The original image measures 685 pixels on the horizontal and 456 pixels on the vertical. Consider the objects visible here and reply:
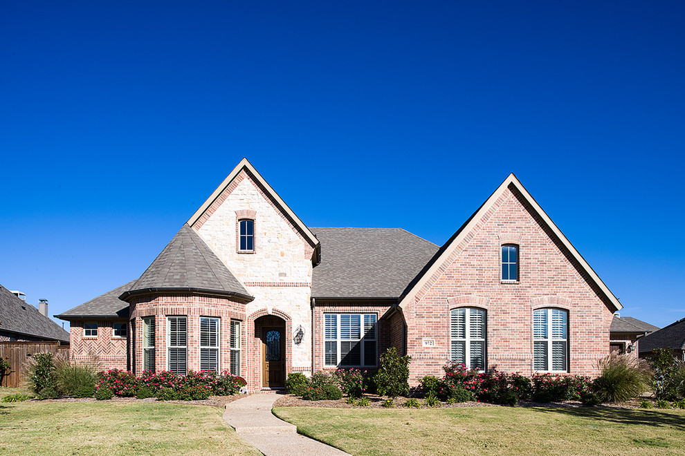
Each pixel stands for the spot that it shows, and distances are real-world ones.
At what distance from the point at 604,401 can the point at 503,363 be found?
326cm

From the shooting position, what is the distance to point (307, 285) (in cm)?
2375

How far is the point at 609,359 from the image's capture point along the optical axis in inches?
756

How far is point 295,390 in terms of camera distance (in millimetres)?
20719

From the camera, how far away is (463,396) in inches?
720

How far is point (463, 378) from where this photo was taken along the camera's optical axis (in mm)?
18797

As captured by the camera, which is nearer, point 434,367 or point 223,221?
point 434,367

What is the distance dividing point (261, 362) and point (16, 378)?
39.1ft

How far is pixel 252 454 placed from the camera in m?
10.2

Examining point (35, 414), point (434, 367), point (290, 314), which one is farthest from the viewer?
point (290, 314)

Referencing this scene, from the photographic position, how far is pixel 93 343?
23922mm

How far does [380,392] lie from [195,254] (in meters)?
8.61

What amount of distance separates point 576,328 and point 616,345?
1441 cm

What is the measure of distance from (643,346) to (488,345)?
92.9 ft

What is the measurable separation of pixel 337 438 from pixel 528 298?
10999mm

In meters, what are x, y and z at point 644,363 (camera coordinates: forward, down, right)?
(19.02, 4.44, 9.86)

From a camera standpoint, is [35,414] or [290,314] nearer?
[35,414]

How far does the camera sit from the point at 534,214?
67.9 ft

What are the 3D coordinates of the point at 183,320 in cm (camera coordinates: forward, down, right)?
(2030, 322, -553)

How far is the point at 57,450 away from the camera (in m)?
10.3

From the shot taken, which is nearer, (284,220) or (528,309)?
(528,309)

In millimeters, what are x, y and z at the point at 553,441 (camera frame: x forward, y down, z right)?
(11719, 4309, 4253)

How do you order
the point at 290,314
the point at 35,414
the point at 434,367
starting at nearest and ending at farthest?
the point at 35,414 → the point at 434,367 → the point at 290,314
